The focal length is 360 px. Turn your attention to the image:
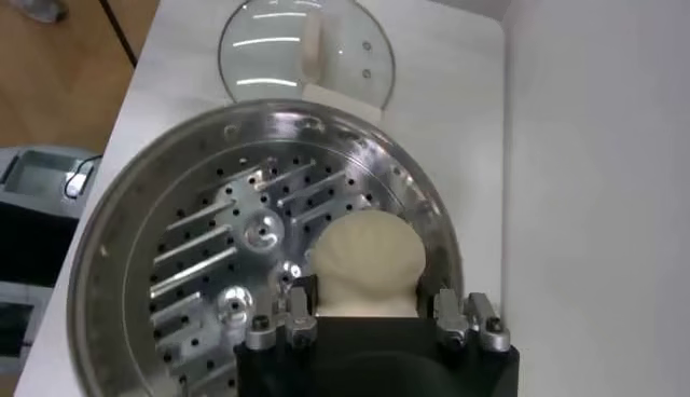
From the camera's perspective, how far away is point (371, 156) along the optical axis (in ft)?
1.138

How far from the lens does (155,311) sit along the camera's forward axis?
1.021ft

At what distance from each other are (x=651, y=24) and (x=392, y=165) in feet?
1.075

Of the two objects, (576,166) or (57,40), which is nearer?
(576,166)

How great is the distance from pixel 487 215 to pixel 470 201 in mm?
35

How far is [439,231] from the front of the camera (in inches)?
12.23

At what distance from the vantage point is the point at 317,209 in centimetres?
36.5

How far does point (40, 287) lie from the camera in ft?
2.866

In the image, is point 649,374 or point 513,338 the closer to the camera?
point 649,374

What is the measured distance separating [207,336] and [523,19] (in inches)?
27.76

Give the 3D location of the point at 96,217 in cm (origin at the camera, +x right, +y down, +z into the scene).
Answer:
(-18.5, 1.1, 26.0)

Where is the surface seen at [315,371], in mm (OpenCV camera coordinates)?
(-13, 63, 133)

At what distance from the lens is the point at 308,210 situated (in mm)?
364

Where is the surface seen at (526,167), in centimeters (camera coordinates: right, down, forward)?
(27.4, -5.4, 55.0)

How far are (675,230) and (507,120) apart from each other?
347mm

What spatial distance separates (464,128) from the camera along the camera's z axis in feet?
1.978

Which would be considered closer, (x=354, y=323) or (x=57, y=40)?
(x=354, y=323)

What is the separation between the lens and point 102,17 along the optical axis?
133.1cm

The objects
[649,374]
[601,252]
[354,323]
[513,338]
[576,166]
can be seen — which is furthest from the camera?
[513,338]

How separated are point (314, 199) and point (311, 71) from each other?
0.260 metres

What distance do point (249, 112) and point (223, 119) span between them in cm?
2.3

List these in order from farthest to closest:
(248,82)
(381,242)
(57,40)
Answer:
(57,40) → (248,82) → (381,242)

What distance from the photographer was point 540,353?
0.445 metres
